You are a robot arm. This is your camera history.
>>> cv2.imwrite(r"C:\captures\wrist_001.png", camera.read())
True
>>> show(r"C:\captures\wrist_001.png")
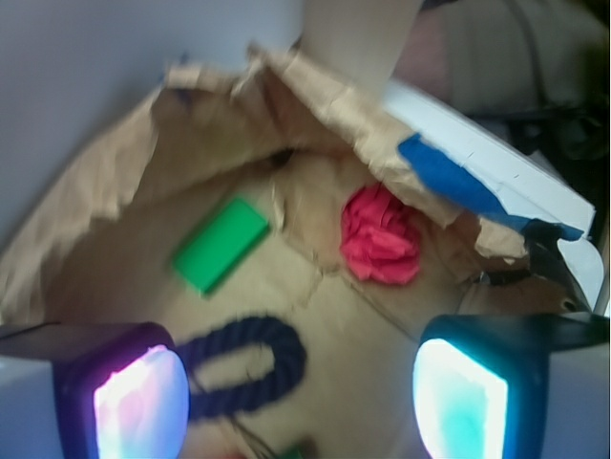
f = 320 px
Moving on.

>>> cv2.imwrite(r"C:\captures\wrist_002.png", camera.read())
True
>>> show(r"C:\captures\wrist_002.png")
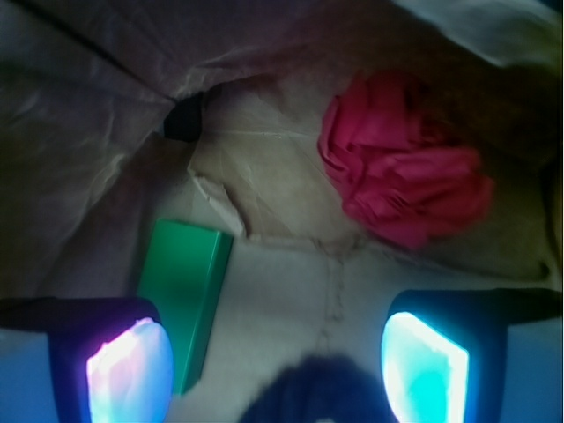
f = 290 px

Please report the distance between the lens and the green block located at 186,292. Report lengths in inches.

4.3 inches

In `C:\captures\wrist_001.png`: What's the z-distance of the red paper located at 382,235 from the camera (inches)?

7.0 inches

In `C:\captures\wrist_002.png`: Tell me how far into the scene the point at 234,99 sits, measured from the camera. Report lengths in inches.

4.9 inches

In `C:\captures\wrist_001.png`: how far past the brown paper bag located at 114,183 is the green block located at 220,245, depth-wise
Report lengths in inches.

3.0 inches

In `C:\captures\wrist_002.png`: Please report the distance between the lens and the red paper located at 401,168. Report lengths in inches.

3.5 inches

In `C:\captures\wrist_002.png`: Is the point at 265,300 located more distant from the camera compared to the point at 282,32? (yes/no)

Yes

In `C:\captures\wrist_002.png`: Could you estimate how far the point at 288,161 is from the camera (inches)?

5.0 inches

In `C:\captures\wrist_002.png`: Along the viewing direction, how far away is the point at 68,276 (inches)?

4.1 inches

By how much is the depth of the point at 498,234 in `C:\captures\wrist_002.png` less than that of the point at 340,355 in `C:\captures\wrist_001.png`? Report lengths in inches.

3.3 inches

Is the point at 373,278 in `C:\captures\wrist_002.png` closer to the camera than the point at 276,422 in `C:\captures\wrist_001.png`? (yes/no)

Yes

